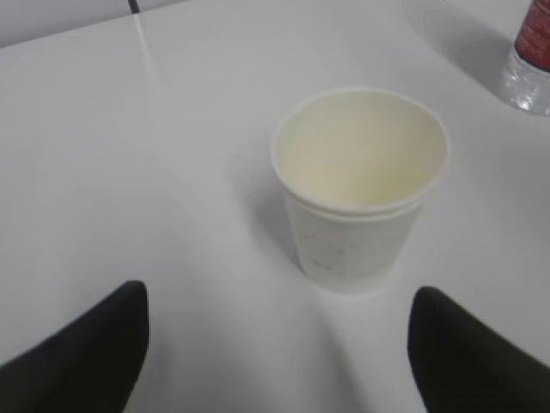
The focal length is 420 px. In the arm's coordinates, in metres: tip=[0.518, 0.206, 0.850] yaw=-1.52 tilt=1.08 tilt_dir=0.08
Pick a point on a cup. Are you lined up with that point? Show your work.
Cup: at (359, 155)
Going straight down, the gripper lands at: (289, 391)
Error right in the picture ≈ 0.037 m
Error up in the picture ≈ 0.101 m
Picture right, in the arm's axes = (cos(yaw), sin(yaw)) = (cos(-1.52), sin(-1.52)) = (0.051, -0.999)
Picture up, in the arm's axes = (-sin(yaw), cos(yaw)) = (0.999, 0.051)
Move = error right × picture right + error up × picture up = 0.037 × (0.051, -0.999) + 0.101 × (0.999, 0.051) = (0.103, -0.032) m
New position = tip + move = (0.518, 0.206) + (0.103, -0.032) = (0.621, 0.174) m
Distance to move = √(0.103² + (-0.032)²) = 0.108 m
Lined up (within 0.02 m)? 0.108 ≥ 0.02, so no
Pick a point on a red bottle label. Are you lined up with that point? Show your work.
Red bottle label: at (534, 38)
Going straight down, the gripper lands at: (289, 391)
Error right in the picture ≈ 0.158 m
Error up in the picture ≈ 0.199 m
Picture right, in the arm's axes = (cos(yaw), sin(yaw)) = (cos(-1.52), sin(-1.52)) = (0.051, -0.999)
Picture up, in the arm's axes = (-sin(yaw), cos(yaw)) = (0.999, 0.051)
Move = error right × picture right + error up × picture up = 0.158 × (0.051, -0.999) + 0.199 × (0.999, 0.051) = (0.207, -0.148) m
New position = tip + move = (0.518, 0.206) + (0.207, -0.148) = (0.725, 0.058) m
Distance to move = √(0.207² + (-0.148)²) = 0.254 m
Lined up (within 0.02 m)? 0.254 ≥ 0.02, so no
